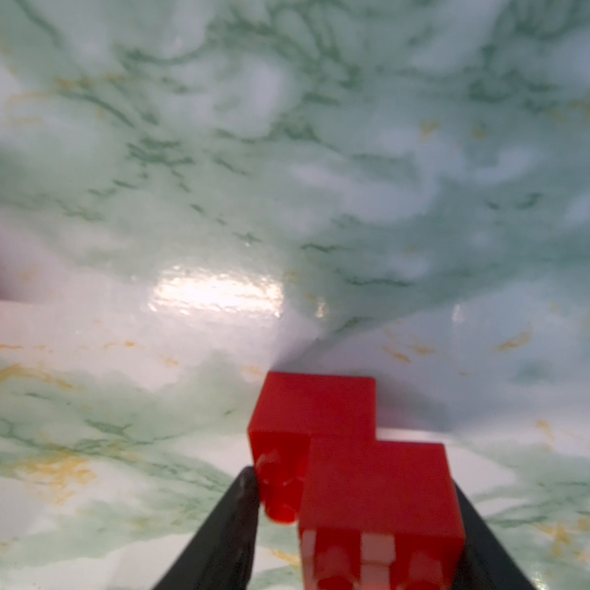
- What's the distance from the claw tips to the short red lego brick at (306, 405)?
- 2.8 centimetres.
